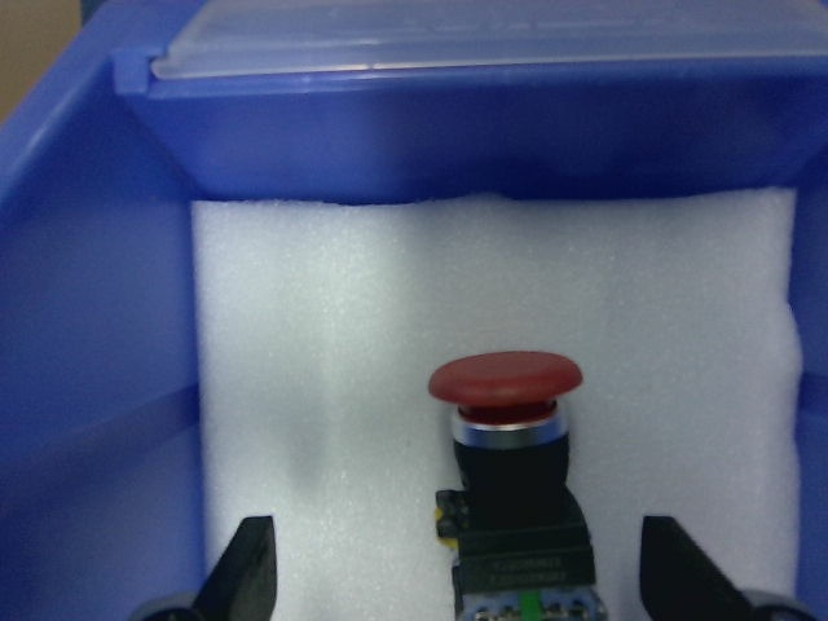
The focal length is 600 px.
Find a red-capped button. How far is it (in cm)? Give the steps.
Position in the image: (522, 382)
Edges: (438, 397), (581, 373)
Apparent span = √((581 - 438)² + (397 - 373)²) = 145 px
Actual span ≈ 3.5 cm
Distance from the camera = focal length · actual span / apparent span = 600 · 3.5 / 145 = 14.5 cm
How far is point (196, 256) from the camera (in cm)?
17.2
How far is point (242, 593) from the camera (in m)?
0.12
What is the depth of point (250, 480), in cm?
17.6
